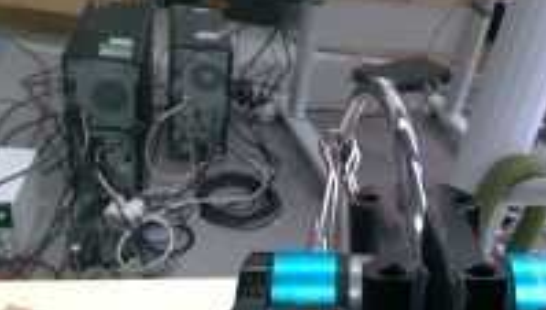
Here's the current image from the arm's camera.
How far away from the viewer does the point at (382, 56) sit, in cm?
roughly 247.5 centimeters
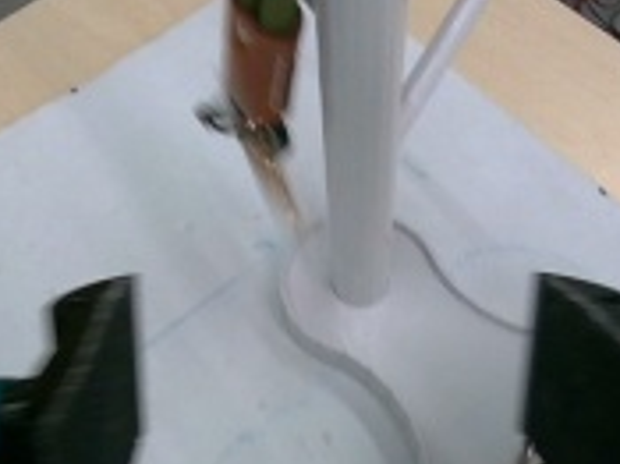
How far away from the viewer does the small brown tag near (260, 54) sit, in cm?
roughly 16.6 centimeters
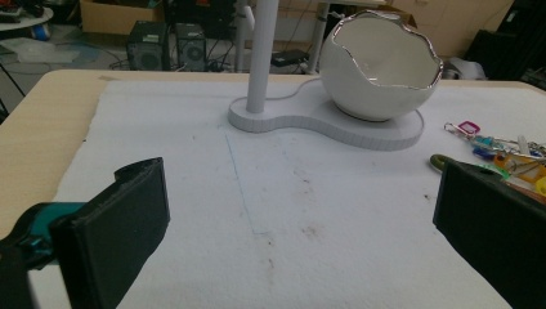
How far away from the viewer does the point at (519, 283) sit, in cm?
roughly 6.5 centimeters
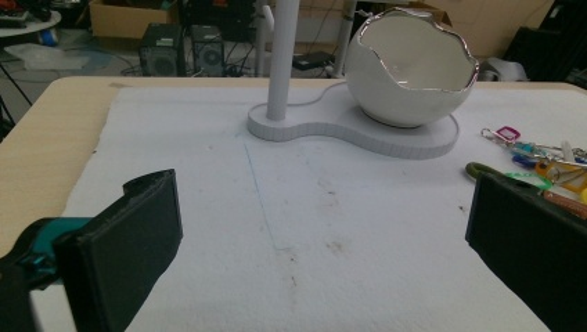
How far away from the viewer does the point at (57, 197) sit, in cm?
roughly 23.9 centimeters
